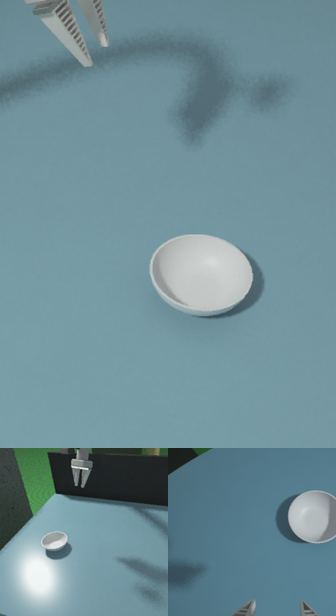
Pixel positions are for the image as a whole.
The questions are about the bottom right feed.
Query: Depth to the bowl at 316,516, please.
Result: roughly 0.410 meters
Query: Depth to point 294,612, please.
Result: roughly 0.368 meters
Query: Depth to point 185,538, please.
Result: roughly 0.515 meters
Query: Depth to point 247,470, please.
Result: roughly 0.513 meters
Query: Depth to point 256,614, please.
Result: roughly 0.394 meters
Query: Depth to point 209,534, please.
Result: roughly 0.491 meters
